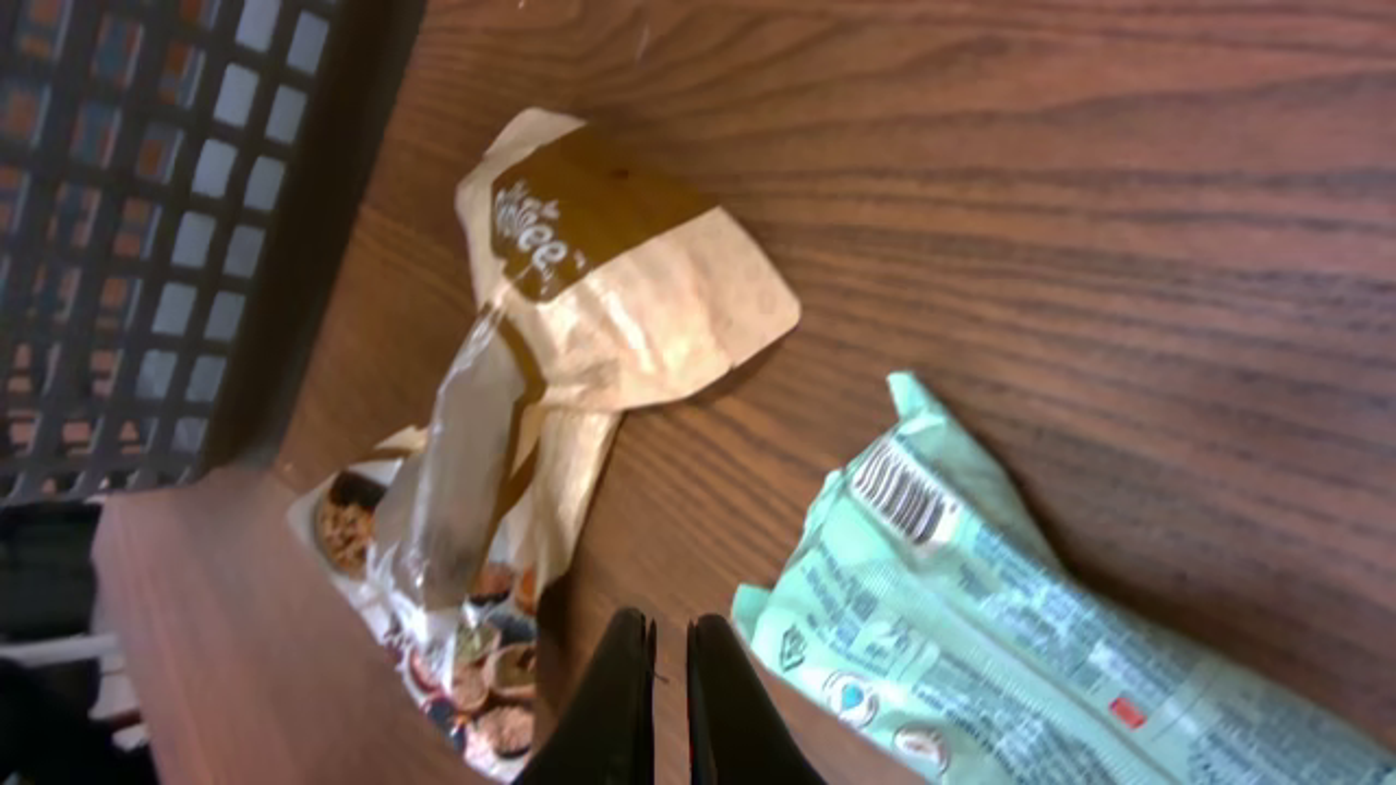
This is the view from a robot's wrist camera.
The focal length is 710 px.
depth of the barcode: 16.2 cm
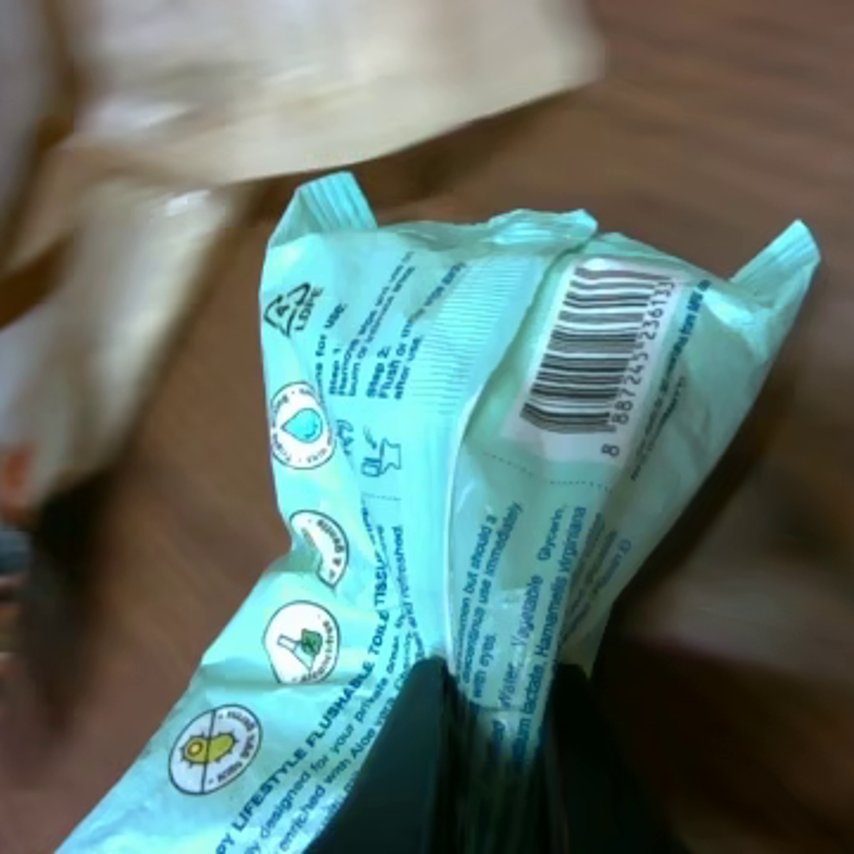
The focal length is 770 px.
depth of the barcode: 9.0 cm
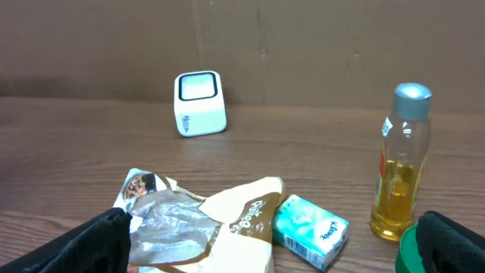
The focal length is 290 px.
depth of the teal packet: 29.4 cm
